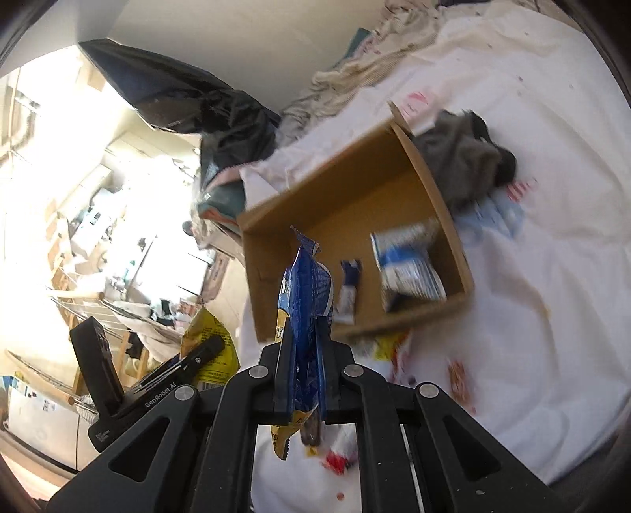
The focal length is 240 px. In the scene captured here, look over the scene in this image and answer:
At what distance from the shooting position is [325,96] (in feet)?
3.175

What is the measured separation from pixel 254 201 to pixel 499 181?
23.24 inches

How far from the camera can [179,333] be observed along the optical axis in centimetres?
142.3

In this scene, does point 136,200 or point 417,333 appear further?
point 136,200

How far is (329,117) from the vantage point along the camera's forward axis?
798 mm

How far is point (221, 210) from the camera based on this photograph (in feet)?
2.142

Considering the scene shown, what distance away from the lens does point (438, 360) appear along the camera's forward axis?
218 mm

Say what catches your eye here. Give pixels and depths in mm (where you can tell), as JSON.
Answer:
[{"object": "blue-and-white bag", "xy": [410, 272], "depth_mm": 232}, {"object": "small blue stick pack", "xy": [349, 284], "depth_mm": 334}, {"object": "blue bag", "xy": [305, 299]}]

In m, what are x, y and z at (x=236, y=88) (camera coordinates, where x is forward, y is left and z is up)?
(1.321, 0.480, 1.210)

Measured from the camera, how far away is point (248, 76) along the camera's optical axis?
1260 millimetres

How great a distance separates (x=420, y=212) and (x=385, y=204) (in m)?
0.053

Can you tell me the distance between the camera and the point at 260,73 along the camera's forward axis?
1.253 m

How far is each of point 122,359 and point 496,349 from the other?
2369 mm

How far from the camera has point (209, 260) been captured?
9.508ft

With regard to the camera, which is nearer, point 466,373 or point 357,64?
point 466,373

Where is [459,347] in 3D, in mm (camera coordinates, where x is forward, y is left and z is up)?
(208, -162, -89)

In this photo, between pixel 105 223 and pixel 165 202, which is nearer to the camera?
pixel 105 223

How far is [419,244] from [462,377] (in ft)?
0.482
